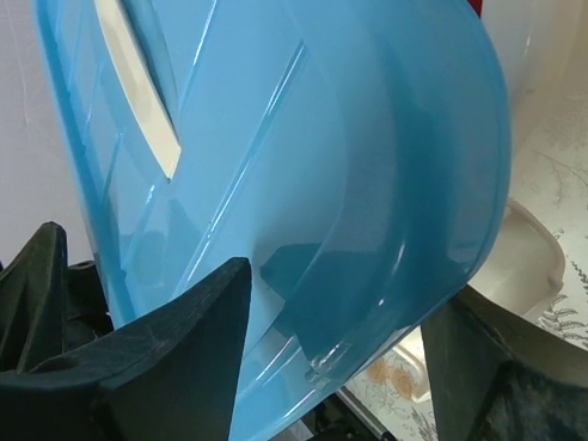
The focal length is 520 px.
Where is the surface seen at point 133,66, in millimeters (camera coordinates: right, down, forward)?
(-65, -63, 215)

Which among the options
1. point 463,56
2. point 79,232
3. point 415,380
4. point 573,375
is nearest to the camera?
point 573,375

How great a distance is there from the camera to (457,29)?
0.315ft

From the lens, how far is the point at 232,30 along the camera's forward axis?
149mm

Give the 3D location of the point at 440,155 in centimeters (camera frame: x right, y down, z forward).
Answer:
(2.9, -1.3, 10.0)

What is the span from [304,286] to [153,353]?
0.201ft

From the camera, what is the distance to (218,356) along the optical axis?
11.1 cm

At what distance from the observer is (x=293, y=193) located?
0.452 feet

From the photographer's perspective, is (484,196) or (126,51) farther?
(126,51)

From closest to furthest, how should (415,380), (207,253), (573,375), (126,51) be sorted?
(573,375)
(207,253)
(126,51)
(415,380)

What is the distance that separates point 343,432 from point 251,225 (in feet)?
1.302

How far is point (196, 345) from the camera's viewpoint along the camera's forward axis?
0.316 feet

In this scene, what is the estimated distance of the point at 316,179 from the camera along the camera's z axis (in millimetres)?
129

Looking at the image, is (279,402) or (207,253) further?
(207,253)

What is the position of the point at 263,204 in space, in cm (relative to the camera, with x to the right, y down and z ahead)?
(-0.8, -0.5, 15.1)

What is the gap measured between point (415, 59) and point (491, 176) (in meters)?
0.028

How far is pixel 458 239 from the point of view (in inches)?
4.07

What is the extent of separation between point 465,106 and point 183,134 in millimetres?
118

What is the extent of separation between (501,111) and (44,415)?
8.8 centimetres

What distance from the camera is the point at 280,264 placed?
0.146m

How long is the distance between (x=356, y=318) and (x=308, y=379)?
1.13 inches

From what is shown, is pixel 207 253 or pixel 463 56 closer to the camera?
pixel 463 56

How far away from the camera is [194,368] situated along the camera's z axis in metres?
0.094
